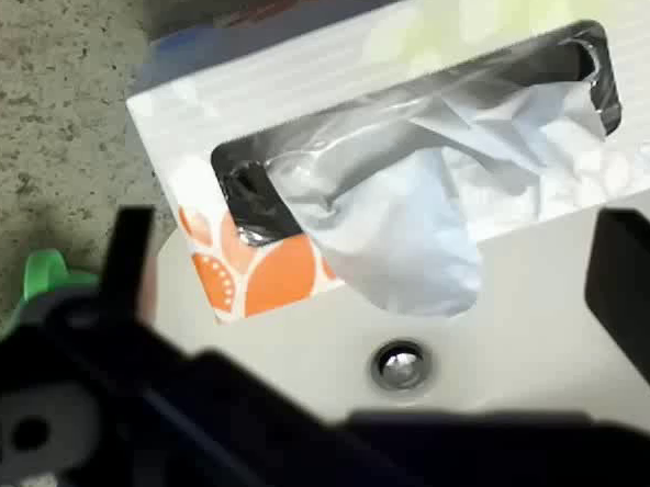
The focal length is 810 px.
(1) I'm trying to figure out if the tissue near <435, 166> or the pale basin is closer to the camera. Which?
Solution: the tissue
(2) how long is the tissue near <435, 166> actually, not in the image
Solution: 126 millimeters
(3) How wide is the tissue near <435, 166>, so I know how far to open the claw?
Solution: 87 millimeters
